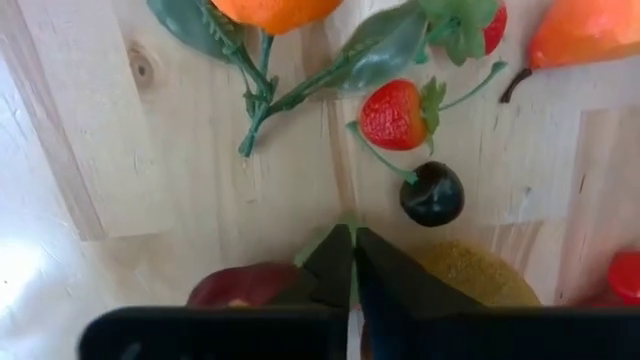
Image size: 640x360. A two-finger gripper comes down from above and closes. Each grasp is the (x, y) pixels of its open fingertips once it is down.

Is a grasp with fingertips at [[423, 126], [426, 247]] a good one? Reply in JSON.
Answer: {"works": false, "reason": "blocked"}

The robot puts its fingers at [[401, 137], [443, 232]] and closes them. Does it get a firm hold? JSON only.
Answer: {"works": false, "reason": "blocked"}

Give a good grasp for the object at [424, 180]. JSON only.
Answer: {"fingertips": [[381, 225], [467, 147]]}

